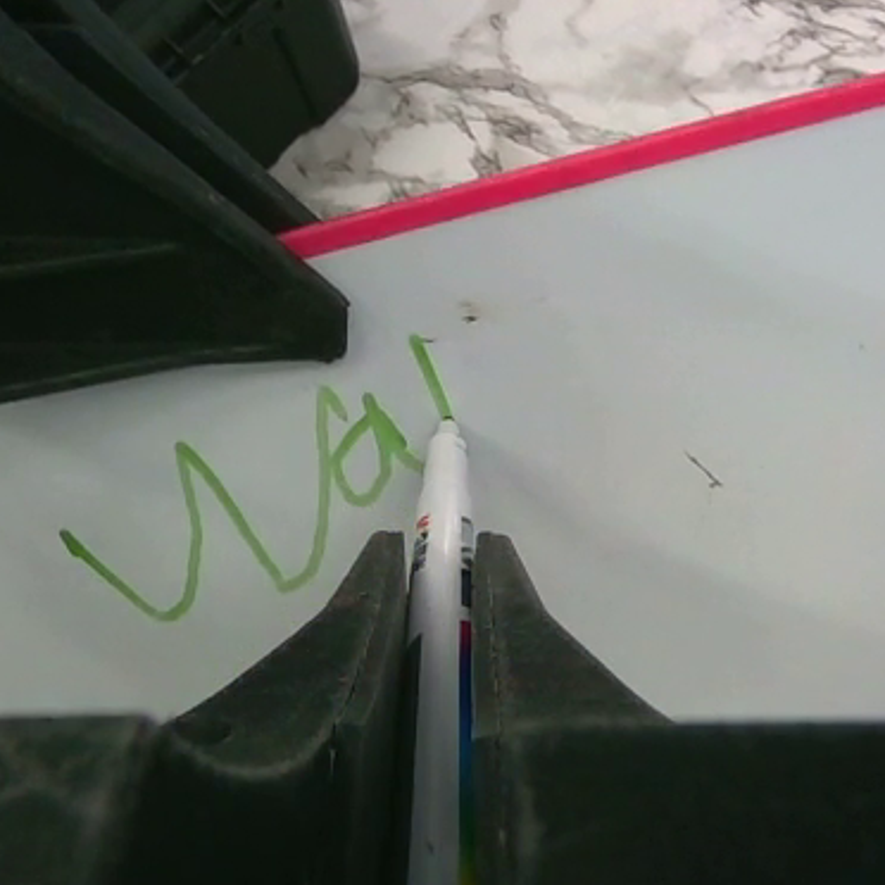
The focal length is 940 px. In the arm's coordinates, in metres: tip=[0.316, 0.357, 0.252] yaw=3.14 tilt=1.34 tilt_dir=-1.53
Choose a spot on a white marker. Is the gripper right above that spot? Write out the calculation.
White marker: at (446, 536)
Where the gripper would land: (448, 559)
Offset right in the image ~ 0.000 m
Offset up in the image ~ 0.003 m
Image right, in the arm's axes = (cos(yaw), sin(yaw)) = (cos(3.14), sin(3.14)) = (-1.000, 0.002)
Image up, in the arm's axes = (-sin(yaw), cos(yaw)) = (-0.002, -1.000)
Move = offset right * image right + offset up * image up = 0.000 * (-1.000, 0.002) + 0.003 * (-0.002, -1.000) = (0.000, -0.003) m
New position = tip + move = (0.316, 0.357) + (0.000, -0.003) = (0.316, 0.354) m
Length of the move = sqrt(0.000**2 + (-0.003)**2) = 0.003 m
Lined up (within 0.02 m)? 0.003 < 0.02, so yes
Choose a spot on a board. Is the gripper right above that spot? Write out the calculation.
Board: at (848, 384)
Where the gripper would land: (448, 559)
Offset right in the image ~ 0.075 m
Offset up in the image ~ 0.043 m
Image right, in the arm's axes = (cos(yaw), sin(yaw)) = (cos(3.14), sin(3.14)) = (-1.000, 0.002)
Image up, in the arm's axes = (-sin(yaw), cos(yaw)) = (-0.002, -1.000)
Move = offset right * image right + offset up * image up = 0.075 * (-1.000, 0.002) + 0.043 * (-0.002, -1.000) = (-0.075, -0.043) m
New position = tip + move = (0.316, 0.357) + (-0.075, -0.043) = (0.241, 0.314) m
Length of the move = sqrt((-0.075)**2 + (-0.043)**2) = 0.086 m
Lined up (within 0.02 m)? 0.086 >= 0.02, so no
